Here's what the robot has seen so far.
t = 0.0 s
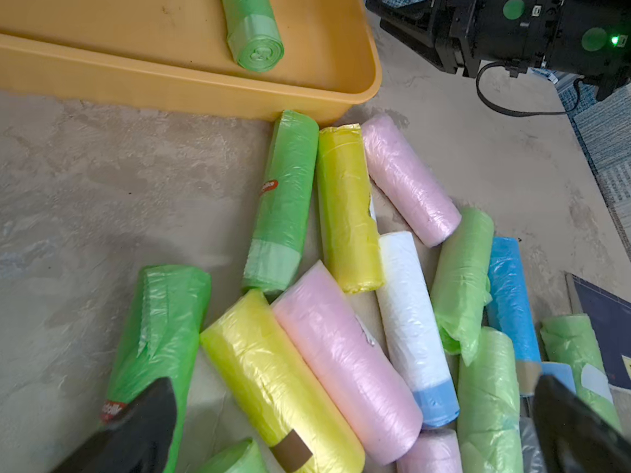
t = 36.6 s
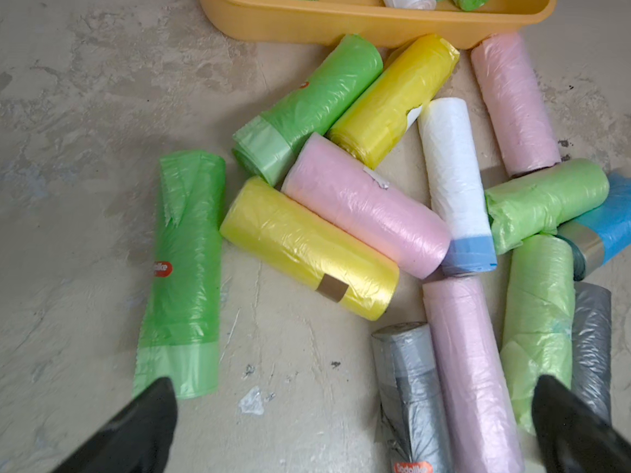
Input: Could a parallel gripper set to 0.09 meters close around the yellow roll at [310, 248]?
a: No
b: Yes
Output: b
